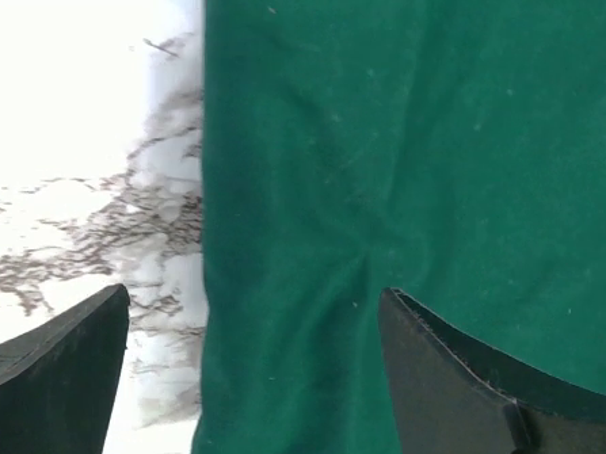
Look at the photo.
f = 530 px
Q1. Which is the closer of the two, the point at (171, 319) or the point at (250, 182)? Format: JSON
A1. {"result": "point at (250, 182)"}

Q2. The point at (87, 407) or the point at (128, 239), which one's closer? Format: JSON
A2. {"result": "point at (87, 407)"}

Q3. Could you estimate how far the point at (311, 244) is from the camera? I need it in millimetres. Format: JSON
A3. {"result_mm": 216}

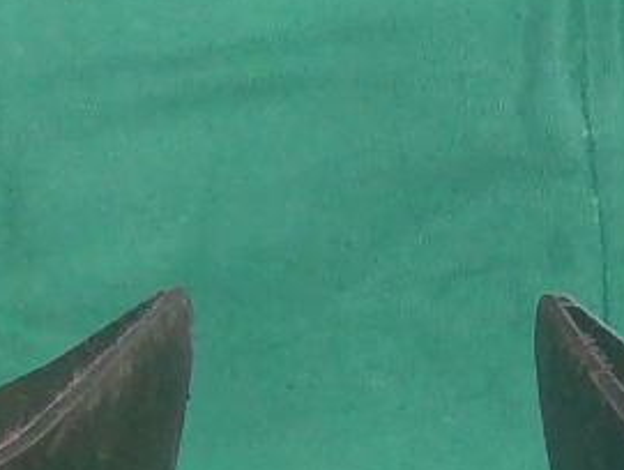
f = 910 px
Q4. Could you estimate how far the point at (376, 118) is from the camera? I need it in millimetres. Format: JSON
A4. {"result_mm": 254}

